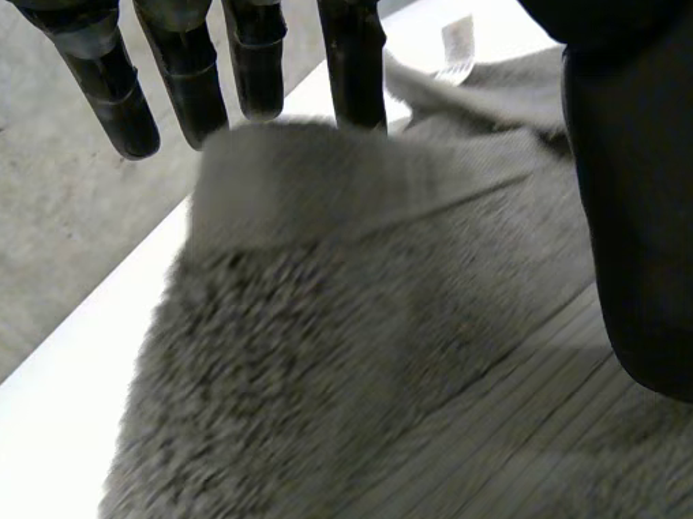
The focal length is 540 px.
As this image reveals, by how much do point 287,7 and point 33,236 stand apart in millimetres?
496

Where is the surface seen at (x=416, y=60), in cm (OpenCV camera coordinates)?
(6.9, -19.3, 52.9)

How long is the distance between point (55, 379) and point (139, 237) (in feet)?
0.74

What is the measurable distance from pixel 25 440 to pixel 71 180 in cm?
29.8

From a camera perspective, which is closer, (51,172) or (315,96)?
(51,172)

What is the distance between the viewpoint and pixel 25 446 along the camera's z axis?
0.35 m

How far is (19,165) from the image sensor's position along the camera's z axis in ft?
1.75

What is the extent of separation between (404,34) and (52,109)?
1.301 feet

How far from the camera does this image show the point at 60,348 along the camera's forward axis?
1.562ft

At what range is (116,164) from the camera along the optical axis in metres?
0.60

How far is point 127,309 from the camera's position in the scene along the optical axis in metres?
0.44

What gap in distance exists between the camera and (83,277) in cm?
56.2

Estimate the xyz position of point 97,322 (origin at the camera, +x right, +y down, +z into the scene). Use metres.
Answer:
(-0.218, 0.055, 0.471)

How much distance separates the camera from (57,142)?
560mm

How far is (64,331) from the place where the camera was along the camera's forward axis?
1.662ft

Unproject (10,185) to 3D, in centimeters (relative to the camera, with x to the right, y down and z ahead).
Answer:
(-32.4, -7.1, 52.5)

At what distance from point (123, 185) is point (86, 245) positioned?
3.17 inches

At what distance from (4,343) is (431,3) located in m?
0.64

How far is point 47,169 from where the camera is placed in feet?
1.80
